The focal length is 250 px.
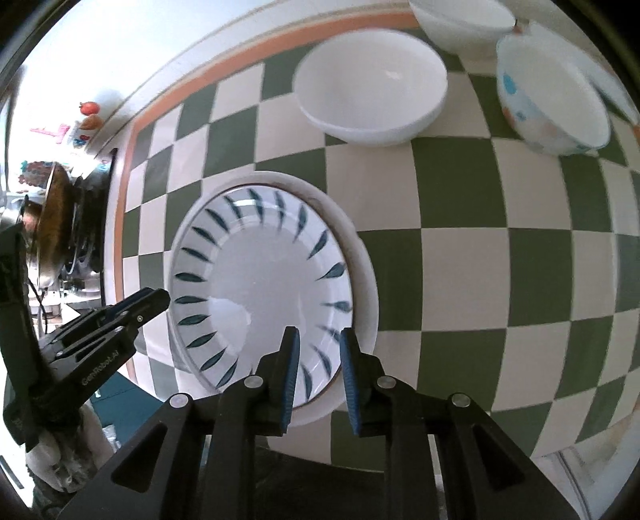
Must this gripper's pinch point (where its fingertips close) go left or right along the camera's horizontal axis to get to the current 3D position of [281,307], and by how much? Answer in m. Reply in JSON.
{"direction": "left", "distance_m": 0.030}

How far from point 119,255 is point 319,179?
374 millimetres

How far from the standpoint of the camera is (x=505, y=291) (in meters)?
0.15

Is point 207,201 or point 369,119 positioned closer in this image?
point 369,119

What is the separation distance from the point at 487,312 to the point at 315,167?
7.27 inches

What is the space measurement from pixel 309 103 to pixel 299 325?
16.3cm

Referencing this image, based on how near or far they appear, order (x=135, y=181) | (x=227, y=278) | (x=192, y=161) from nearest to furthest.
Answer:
1. (x=227, y=278)
2. (x=192, y=161)
3. (x=135, y=181)

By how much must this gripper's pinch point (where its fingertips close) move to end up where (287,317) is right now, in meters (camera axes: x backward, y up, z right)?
(-0.059, -0.001, -0.025)

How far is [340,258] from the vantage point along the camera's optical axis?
0.471 feet

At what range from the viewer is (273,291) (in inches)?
7.57

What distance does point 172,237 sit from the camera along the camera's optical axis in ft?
0.88

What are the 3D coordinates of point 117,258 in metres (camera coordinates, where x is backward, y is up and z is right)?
(-0.332, 0.017, -0.353)

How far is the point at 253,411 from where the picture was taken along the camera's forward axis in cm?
6.6

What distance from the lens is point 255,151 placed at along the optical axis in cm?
22.4

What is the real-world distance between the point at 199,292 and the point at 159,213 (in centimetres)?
15.7

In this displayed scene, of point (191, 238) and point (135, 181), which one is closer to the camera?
point (191, 238)

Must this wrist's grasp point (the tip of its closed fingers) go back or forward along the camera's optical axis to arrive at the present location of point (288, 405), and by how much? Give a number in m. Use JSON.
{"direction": "back", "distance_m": 0.055}

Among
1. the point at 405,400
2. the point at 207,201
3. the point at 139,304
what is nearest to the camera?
the point at 405,400

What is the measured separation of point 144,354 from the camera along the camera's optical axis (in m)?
0.30

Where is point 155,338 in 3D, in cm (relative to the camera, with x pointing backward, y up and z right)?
(-28.8, -9.9, -23.2)

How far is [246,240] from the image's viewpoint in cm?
19.8

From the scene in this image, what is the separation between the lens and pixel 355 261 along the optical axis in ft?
0.46

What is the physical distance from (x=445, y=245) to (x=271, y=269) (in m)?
0.14

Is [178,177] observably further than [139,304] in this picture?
Yes

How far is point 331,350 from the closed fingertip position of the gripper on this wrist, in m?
0.04

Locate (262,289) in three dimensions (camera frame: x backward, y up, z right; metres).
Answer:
(-0.196, -0.017, -0.045)

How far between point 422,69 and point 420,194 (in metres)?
0.10
